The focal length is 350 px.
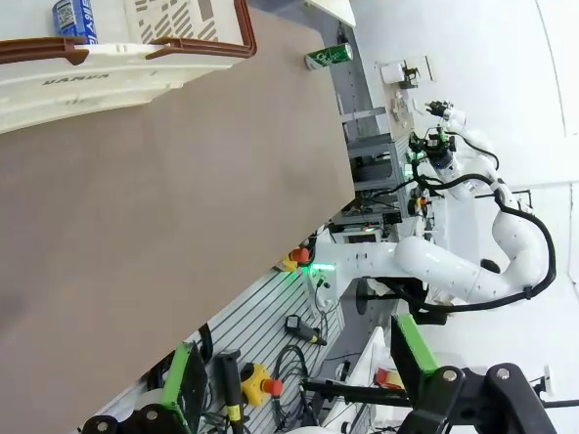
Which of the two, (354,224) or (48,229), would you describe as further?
(354,224)

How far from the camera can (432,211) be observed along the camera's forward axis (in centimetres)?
288.9

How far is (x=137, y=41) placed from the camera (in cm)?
45.3

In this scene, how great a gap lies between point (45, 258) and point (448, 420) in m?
0.41

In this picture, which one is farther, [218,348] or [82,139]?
[218,348]

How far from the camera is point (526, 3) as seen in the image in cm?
314.0

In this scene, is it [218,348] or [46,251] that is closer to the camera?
[46,251]

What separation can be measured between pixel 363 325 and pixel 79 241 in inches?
144.62

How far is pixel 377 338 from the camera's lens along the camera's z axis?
138.8 cm

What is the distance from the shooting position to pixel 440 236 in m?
2.76

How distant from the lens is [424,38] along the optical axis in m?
3.97

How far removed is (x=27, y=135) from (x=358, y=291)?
11.875ft

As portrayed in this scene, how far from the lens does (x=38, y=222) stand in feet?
1.10

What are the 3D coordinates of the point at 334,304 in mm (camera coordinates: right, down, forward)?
(156, 304, 1204)

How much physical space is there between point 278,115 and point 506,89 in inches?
165.19

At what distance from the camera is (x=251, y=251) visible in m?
0.69

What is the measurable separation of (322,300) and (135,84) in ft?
3.11

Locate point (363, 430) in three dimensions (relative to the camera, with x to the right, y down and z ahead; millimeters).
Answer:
(294, 833, 1195)

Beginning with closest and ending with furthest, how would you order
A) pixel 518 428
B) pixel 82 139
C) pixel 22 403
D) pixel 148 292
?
pixel 518 428
pixel 22 403
pixel 82 139
pixel 148 292

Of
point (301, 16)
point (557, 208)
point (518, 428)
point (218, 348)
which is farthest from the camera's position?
point (557, 208)

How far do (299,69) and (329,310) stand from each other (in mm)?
795

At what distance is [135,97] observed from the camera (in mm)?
415

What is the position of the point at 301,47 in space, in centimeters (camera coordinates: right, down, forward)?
(3.8, -50.1, 96.9)
